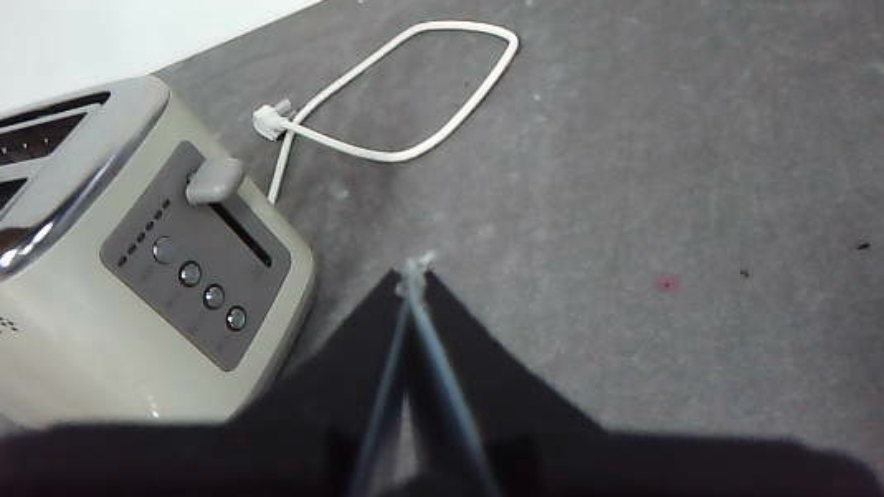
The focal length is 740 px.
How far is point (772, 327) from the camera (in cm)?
33.3
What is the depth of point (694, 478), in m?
0.055
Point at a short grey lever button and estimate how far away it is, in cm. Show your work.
Position in the image: (215, 180)
Opposite edges: (192, 204), (237, 158)
Apparent size = sqrt((237 - 192)^2 + (204 - 158)^2) = 64 px
Real size: about 3.3 cm
Depth = focal length * real size / apparent size = 740 * 3.3 / 64 = 38.2 cm
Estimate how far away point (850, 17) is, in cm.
45.0
